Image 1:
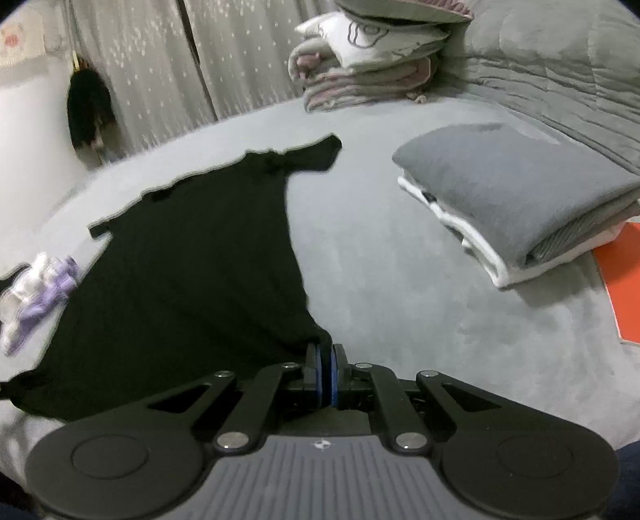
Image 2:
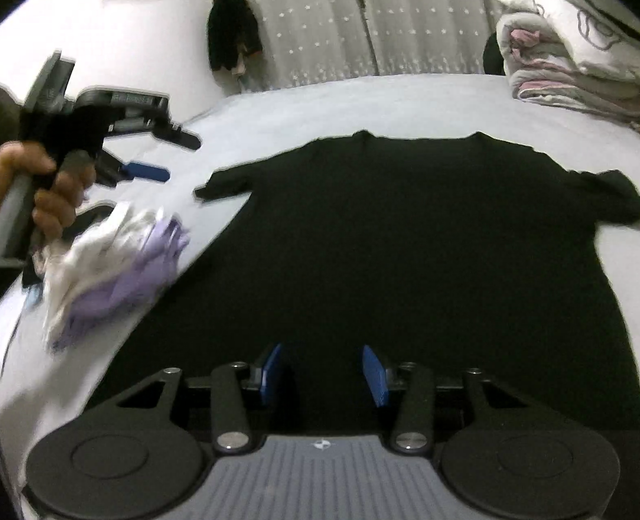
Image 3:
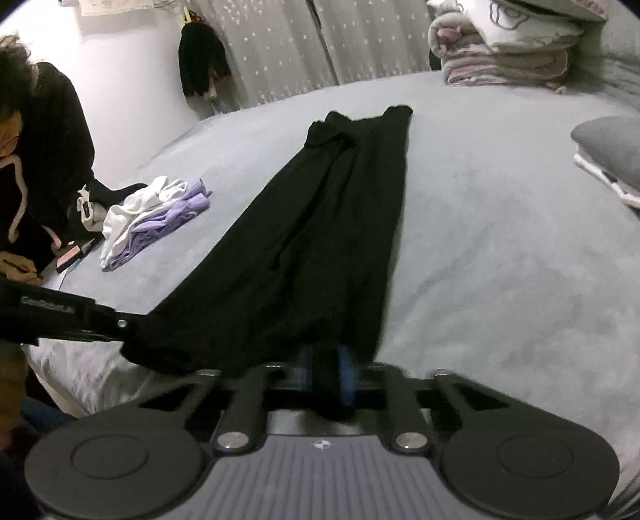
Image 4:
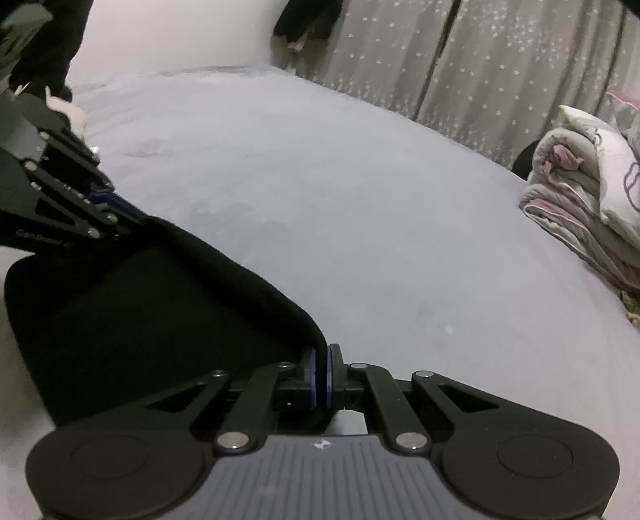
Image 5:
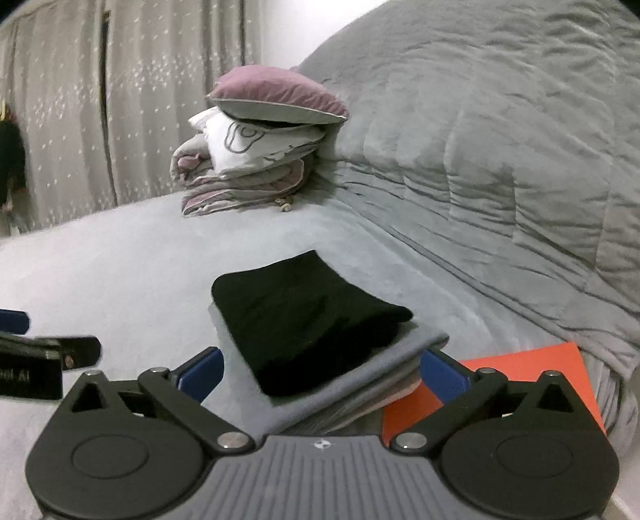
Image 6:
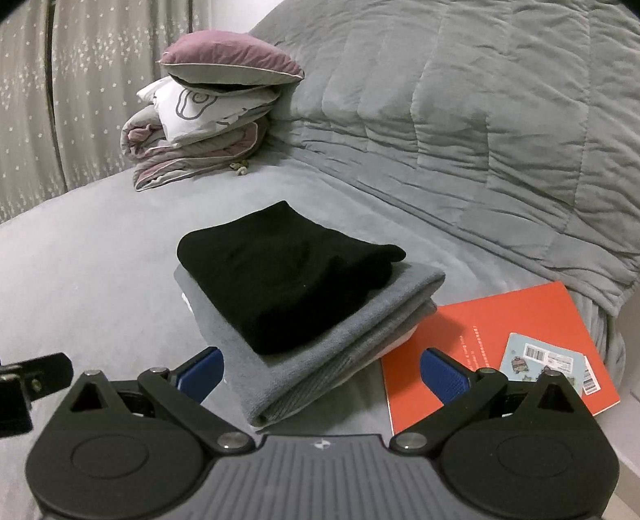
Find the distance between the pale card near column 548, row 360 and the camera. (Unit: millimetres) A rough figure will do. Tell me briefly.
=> Around 219 mm.
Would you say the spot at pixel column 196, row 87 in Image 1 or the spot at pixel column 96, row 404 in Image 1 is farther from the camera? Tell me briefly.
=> The spot at pixel column 196, row 87 in Image 1 sits farther back.
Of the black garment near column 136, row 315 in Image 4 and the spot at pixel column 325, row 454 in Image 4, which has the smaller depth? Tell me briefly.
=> The spot at pixel column 325, row 454 in Image 4 is nearer the lens.
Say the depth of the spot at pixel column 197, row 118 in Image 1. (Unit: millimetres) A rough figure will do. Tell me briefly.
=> Estimated at 2359 mm.
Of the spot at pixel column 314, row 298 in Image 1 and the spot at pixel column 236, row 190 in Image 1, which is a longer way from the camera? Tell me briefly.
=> Farther: the spot at pixel column 236, row 190 in Image 1
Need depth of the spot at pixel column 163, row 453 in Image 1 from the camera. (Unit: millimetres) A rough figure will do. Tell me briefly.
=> Somewhere near 45 mm.
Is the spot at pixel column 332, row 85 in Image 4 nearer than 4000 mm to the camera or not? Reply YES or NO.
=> YES
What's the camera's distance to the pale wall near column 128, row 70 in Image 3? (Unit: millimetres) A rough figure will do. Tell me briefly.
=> Somewhere near 1725 mm.
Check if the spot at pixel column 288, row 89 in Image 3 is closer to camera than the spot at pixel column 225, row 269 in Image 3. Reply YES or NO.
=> NO
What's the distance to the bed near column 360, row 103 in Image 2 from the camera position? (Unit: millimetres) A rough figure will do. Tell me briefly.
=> Somewhere near 729 mm.
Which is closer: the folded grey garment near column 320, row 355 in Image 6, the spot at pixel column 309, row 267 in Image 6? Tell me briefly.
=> The folded grey garment near column 320, row 355 in Image 6 sits closer.
